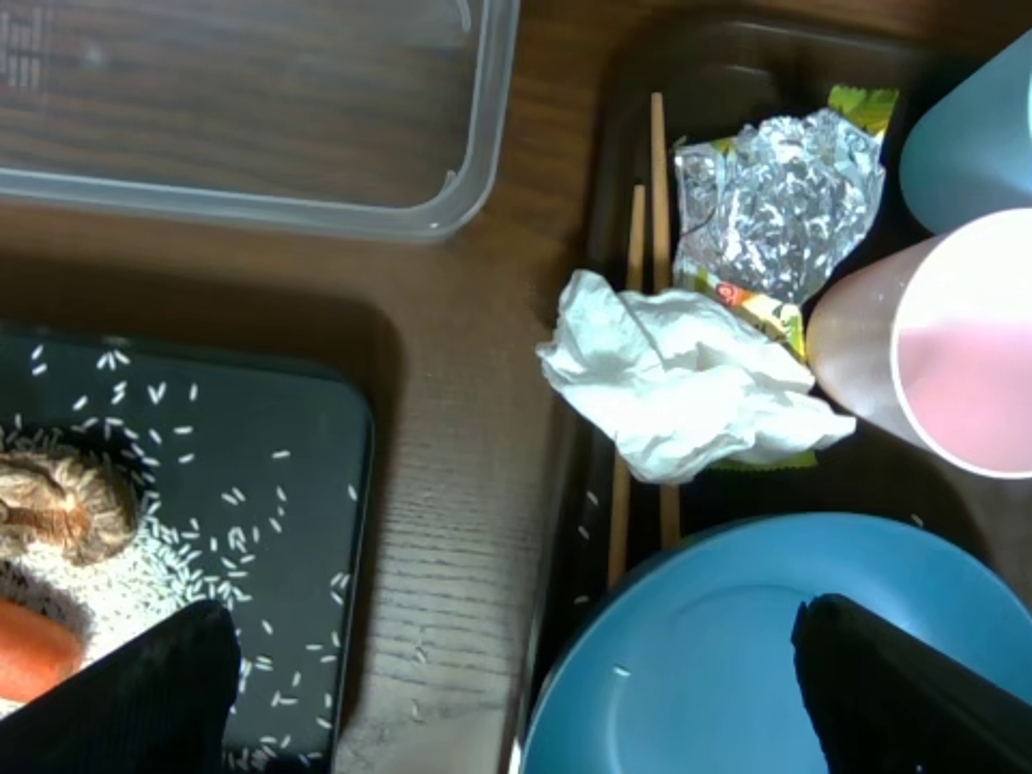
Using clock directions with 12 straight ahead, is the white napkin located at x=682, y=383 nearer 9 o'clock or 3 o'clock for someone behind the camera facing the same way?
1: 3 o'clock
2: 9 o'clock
1
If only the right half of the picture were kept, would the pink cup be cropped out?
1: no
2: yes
1
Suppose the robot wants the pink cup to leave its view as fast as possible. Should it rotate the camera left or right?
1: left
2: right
1
